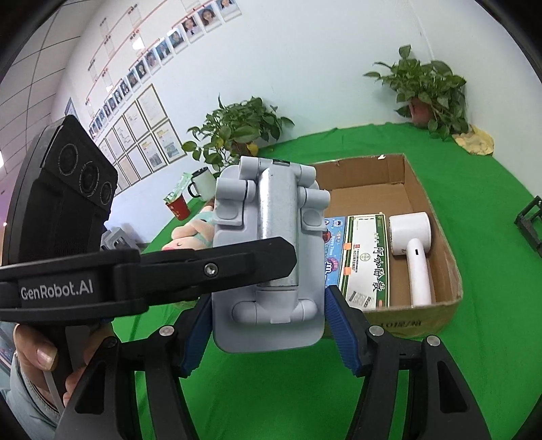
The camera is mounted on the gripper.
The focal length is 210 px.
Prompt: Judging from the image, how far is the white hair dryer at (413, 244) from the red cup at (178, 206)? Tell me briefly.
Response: Just about 72.2 centimeters.

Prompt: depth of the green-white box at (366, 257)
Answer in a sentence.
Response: Its depth is about 25.6 centimeters.

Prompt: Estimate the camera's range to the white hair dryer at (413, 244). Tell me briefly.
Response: Around 23.2 centimeters.

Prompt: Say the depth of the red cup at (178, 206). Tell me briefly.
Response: Approximately 70.7 centimeters.

